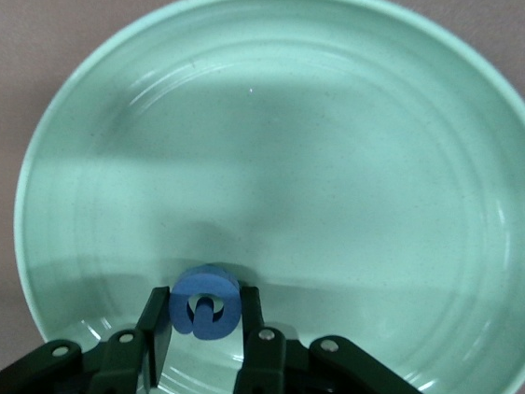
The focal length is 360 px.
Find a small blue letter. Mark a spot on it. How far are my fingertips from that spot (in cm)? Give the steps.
Where the fingertips would meet: at (205, 306), depth ≈ 16.4 cm
Small blue letter: at (202, 313), depth ≈ 14.8 cm
Forward = object depth - fingertip depth = 14.8 - 16.4 = -1.6 cm
Right of the fingertips ≈ 0.0 cm
Down from the fingertips ≈ -0.3 cm
Straight-line distance = √(forward² + right² + down²) = √((-1.6)² + 0.0² + (-0.3)²) = 1.6 cm
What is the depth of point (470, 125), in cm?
12.6
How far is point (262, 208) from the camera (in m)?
0.150
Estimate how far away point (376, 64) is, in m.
0.127
